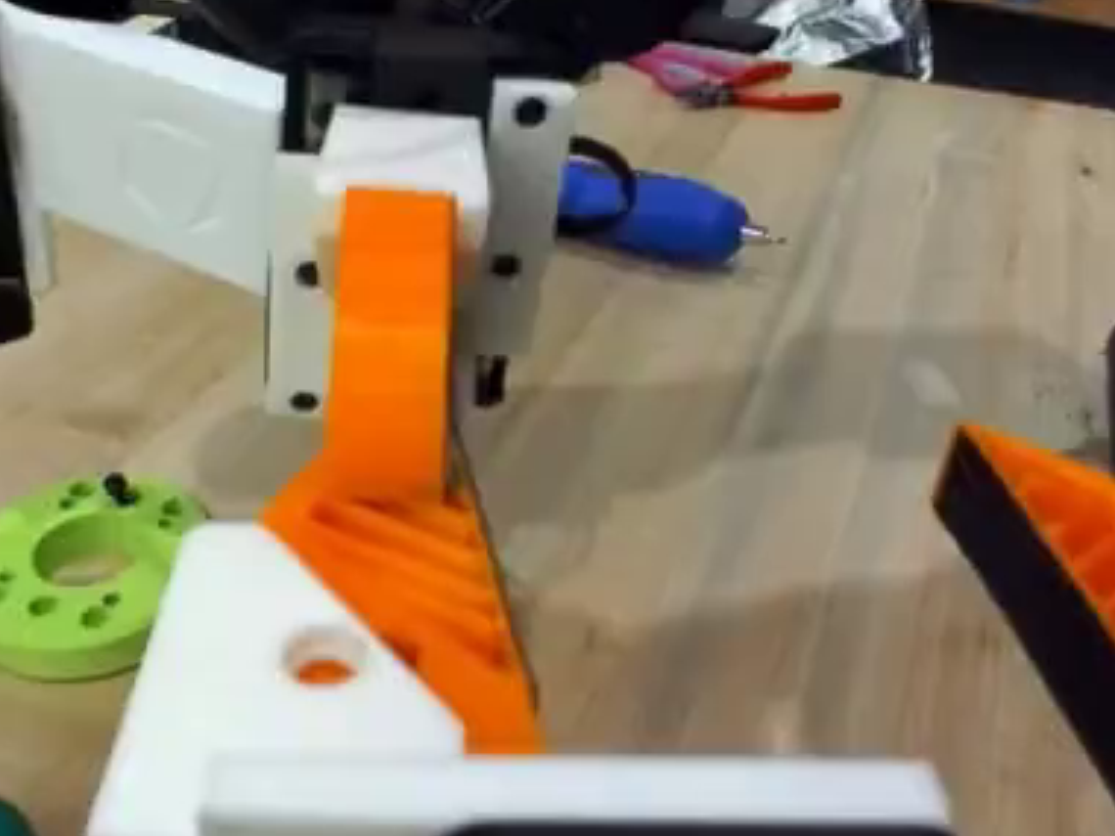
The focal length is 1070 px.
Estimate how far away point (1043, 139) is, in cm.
79.1
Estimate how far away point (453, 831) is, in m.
0.107
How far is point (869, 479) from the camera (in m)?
0.452
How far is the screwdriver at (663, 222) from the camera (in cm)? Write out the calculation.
True size ≈ 4.5 cm
Edges: (656, 258), (672, 178)
Apparent size = √((672 − 656)² + (258 − 178)²) = 82 px
Distance = focal length × true size ÷ apparent size = 1070 × 4.5 ÷ 82 = 58.7 cm
